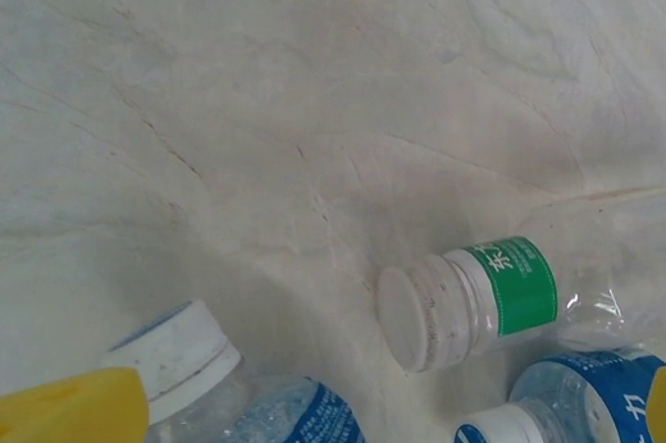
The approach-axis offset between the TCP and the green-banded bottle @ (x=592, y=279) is 3.5 in.
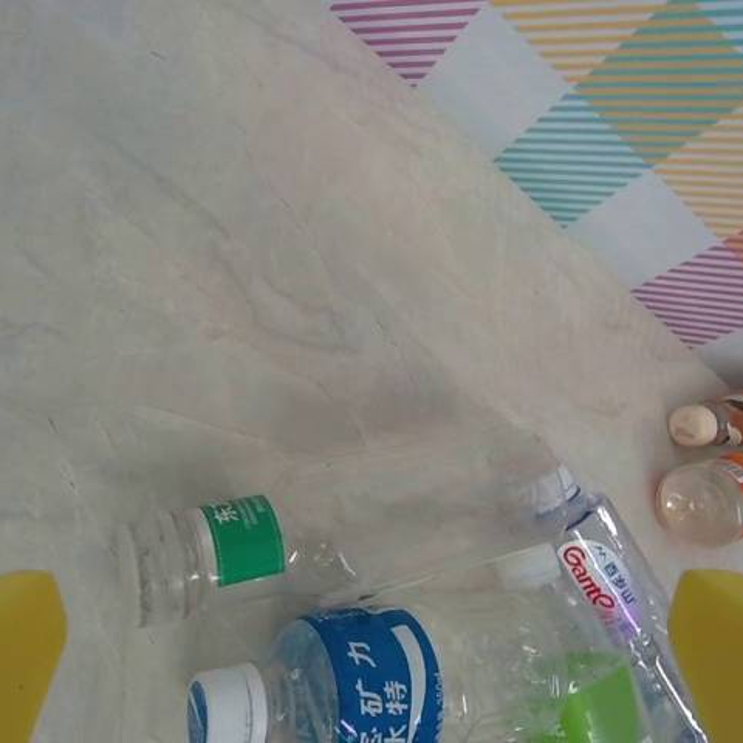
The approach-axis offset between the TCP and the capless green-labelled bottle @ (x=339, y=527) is 6.9 in.
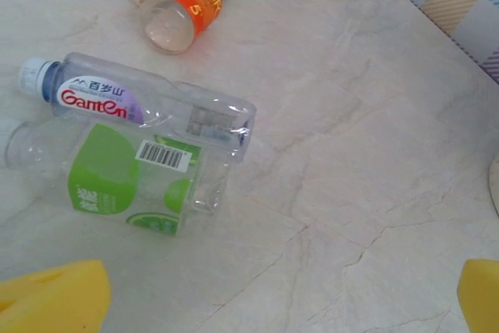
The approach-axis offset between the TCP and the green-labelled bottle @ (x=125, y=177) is 4.8 in.
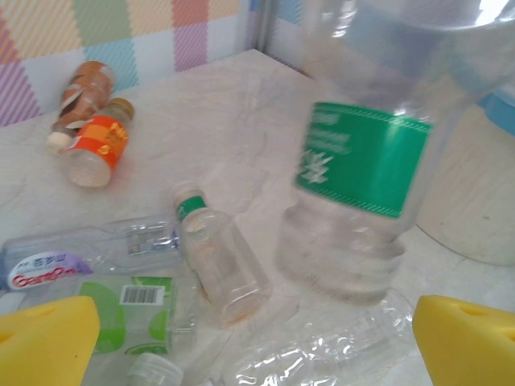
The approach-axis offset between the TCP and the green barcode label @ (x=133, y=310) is 4.6 in.
